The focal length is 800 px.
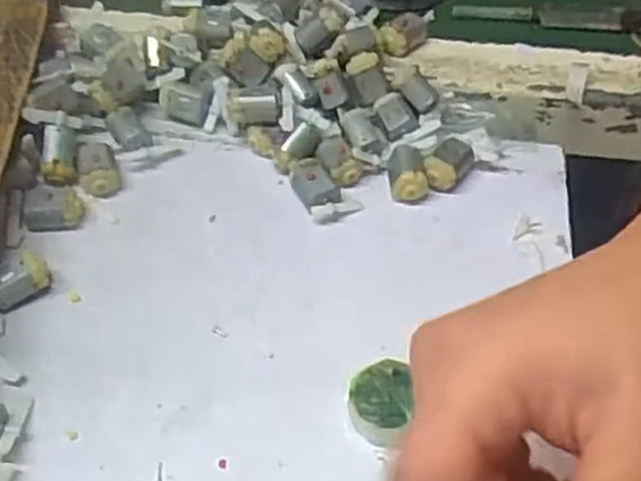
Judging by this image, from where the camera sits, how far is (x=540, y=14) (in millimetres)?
511

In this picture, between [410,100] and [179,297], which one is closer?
[179,297]

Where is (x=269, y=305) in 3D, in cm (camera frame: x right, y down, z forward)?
(-2.4, 3.1, 37.9)

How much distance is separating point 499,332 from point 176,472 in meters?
0.182

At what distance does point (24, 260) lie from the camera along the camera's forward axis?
371 mm

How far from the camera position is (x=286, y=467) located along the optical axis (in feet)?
1.080

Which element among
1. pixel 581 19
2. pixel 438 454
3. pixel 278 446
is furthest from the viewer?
pixel 581 19

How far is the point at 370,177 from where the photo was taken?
0.430 metres

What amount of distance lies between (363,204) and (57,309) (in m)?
0.162

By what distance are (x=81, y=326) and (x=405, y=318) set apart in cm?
15.1

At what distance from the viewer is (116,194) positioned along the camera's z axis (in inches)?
16.43

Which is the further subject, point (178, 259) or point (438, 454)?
point (178, 259)

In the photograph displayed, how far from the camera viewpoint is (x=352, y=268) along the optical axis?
39.6 cm

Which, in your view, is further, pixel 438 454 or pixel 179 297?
pixel 179 297

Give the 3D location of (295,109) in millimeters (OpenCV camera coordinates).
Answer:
(-14, -71, 434)

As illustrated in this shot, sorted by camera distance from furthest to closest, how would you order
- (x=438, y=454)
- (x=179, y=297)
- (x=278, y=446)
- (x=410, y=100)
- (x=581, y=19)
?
(x=581, y=19) → (x=410, y=100) → (x=179, y=297) → (x=278, y=446) → (x=438, y=454)

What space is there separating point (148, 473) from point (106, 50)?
246 millimetres

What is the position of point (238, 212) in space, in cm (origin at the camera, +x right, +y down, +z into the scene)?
(-4.3, -1.5, 41.7)

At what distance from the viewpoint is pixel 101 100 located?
1.426ft

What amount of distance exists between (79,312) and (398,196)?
0.558ft

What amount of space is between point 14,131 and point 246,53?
132 millimetres

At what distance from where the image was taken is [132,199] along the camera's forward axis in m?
0.418

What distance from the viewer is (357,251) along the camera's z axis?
1.321 feet
